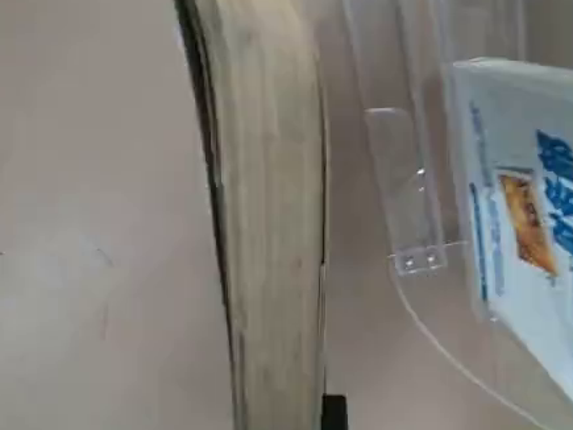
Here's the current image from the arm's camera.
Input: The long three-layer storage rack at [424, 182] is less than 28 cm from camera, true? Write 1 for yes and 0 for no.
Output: 0
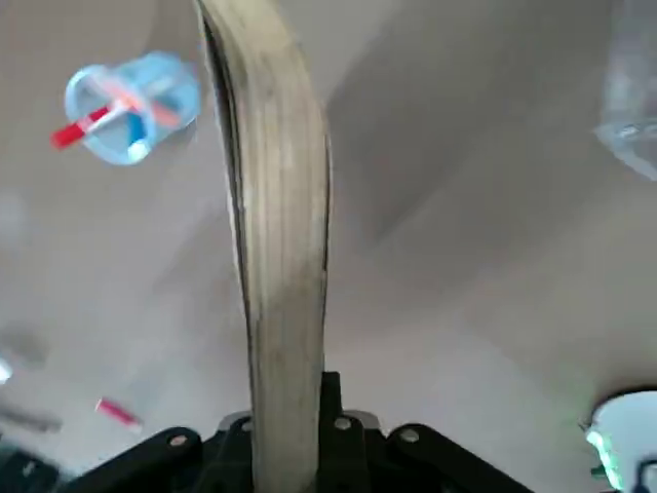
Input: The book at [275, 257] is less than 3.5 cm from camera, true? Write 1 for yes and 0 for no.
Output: 0
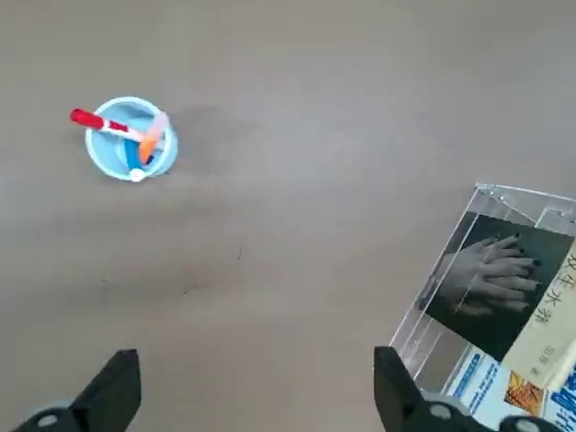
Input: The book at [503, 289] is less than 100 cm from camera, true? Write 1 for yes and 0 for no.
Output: 1
